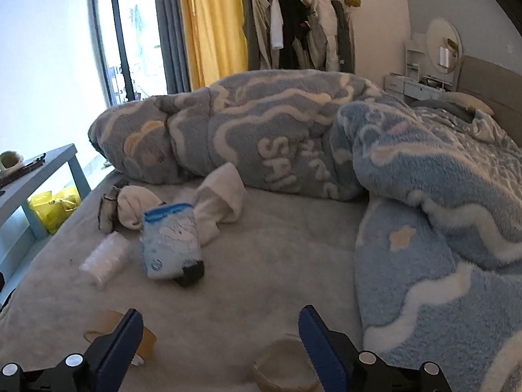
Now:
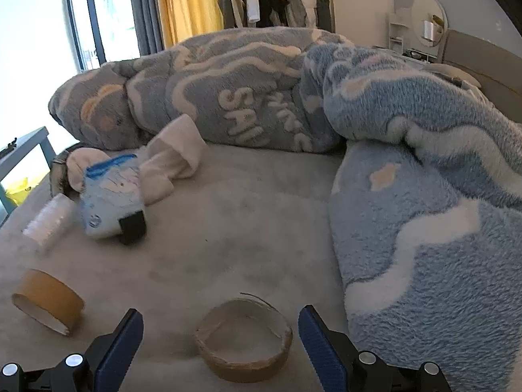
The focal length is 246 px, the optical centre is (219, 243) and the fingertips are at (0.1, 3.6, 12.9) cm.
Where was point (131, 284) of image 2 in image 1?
[192, 323]
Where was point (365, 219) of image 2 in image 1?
[383, 275]
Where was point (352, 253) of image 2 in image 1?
[371, 303]
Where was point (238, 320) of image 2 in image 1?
[283, 355]
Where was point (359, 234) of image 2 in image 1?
[377, 288]
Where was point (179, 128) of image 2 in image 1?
[225, 178]
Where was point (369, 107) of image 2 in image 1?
[394, 176]
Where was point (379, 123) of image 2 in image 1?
[401, 191]
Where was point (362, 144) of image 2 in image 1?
[384, 200]
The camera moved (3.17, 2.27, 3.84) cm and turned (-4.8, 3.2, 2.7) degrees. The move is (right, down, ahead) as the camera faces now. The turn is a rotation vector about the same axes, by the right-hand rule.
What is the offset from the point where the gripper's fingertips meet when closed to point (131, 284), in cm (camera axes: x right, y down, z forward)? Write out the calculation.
In image 1: (192, 323)
Lens distortion: too large to triangulate
Depth by eye ≈ 16.6 cm
Right of the camera ≈ -6.3 cm
Down from the camera ≈ 2.9 cm
From the fingertips = (right, down, depth) - fingertips = (-6.3, 2.9, 16.6) - (0.1, 3.6, 12.9) = (-6.4, -0.7, 3.7) cm
Would the fingertips close on that exact spot? no
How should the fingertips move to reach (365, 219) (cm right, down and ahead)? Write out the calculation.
In image 1: (383, 275)
Lens distortion: too large to triangulate
Depth by eye ≈ 14.5 cm
Right of the camera ≈ 9.9 cm
Down from the camera ≈ -1.7 cm
From the fingertips = (right, down, depth) - fingertips = (9.9, -1.7, 14.5) - (0.1, 3.6, 12.9) = (9.8, -5.3, 1.6) cm
Would the fingertips close on that exact spot? no
